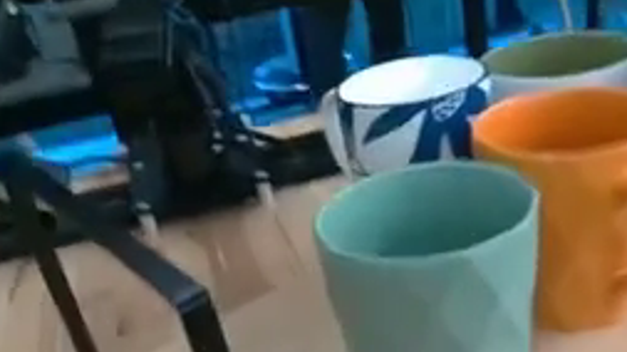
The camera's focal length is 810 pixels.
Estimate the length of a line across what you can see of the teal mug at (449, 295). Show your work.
Real span ≈ 7.8 cm
Edges: (340, 323), (535, 275)
Span in pixels = √((535 − 340)² + (323 − 275)²) = 201 px
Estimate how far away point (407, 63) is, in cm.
46.9
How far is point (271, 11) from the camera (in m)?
1.001
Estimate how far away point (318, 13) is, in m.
1.049
